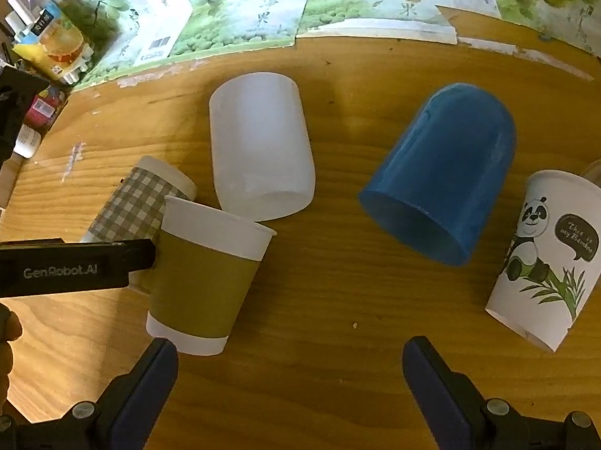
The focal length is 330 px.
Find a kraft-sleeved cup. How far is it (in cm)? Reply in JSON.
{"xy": [207, 273], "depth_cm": 16.7}
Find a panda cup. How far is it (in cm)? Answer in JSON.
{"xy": [550, 258], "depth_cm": 12.3}
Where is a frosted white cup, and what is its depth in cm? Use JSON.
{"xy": [260, 143], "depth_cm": 18.0}
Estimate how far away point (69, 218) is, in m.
0.29
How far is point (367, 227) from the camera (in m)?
0.21
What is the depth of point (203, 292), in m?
0.17
